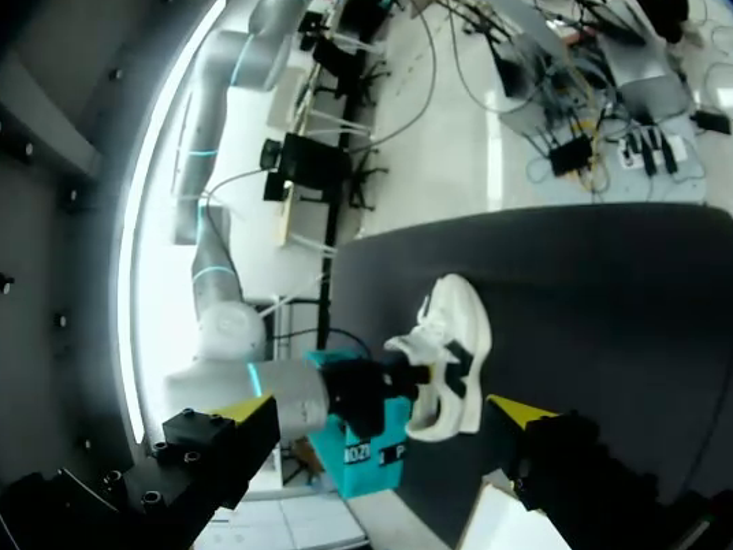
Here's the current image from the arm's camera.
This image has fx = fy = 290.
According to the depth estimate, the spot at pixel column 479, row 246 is 48.1 centimetres from the camera.
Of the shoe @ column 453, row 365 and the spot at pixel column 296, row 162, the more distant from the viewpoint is the spot at pixel column 296, row 162.
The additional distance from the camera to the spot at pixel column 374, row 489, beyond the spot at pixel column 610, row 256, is 31.4 centimetres.
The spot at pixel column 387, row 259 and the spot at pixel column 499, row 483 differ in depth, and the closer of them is the spot at pixel column 499, row 483.
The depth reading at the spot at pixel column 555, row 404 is 30.7 centimetres.
